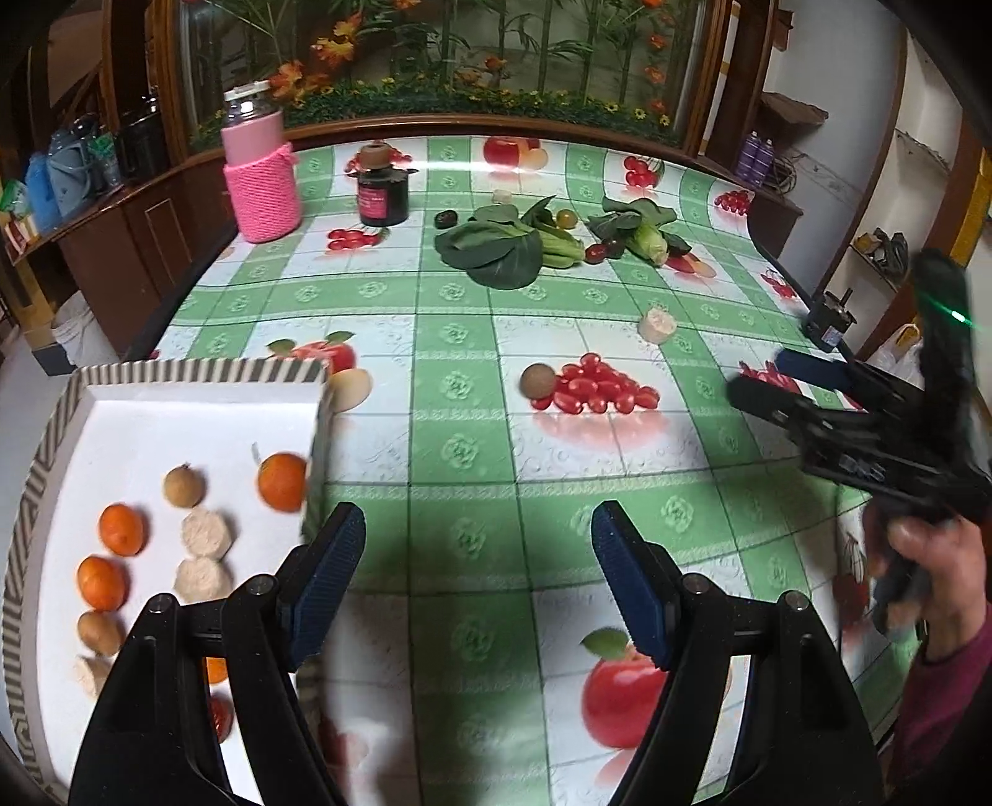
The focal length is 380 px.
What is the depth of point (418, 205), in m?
0.42
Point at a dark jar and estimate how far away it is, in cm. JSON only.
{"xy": [383, 193], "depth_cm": 35.0}
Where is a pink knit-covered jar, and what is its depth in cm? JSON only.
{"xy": [261, 180], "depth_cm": 29.8}
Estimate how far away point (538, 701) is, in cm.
13.5
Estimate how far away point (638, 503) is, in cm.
20.5
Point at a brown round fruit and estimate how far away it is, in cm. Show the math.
Pixel: (538, 380)
Opposite edges: (532, 400), (544, 363)
Size in the image = √((544 − 532)² + (400 − 363)²) = 39 px
Actual size ≈ 2.4 cm
Depth = focal length × actual size ÷ size in the image = 380 × 2.4 ÷ 39 = 23.4 cm
